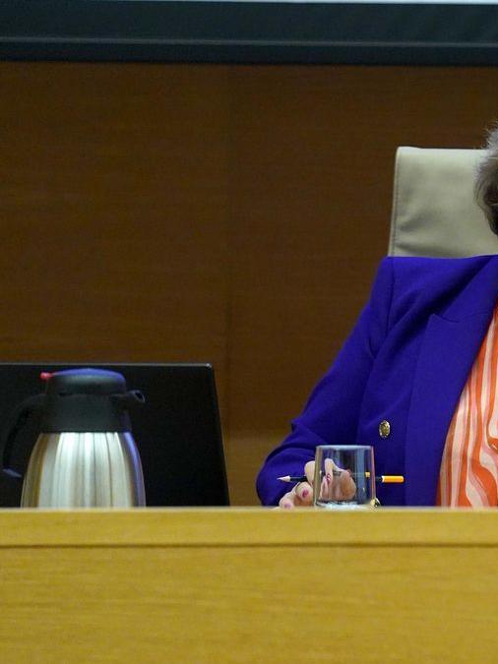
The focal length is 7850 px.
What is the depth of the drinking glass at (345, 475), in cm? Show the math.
Opposite edges: (313, 475), (375, 476)
Actual size ~ 8.0 cm
Size in pixels = sqrt((375 - 313)**2 + (476 - 475)**2) = 62 px
Depth = focal length * actual size / size in pixels = 7850 * 8.0 / 62 = 1012.9 cm
